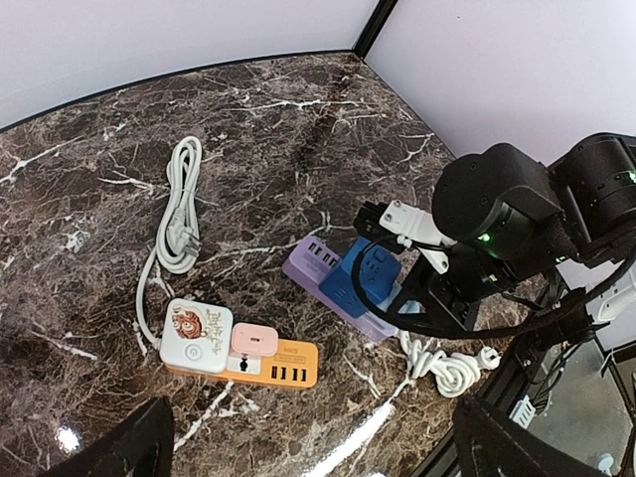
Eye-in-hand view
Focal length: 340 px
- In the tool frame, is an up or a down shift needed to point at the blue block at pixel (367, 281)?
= down
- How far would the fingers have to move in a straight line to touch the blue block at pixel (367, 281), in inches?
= 10.3
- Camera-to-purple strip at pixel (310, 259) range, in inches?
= 15.9
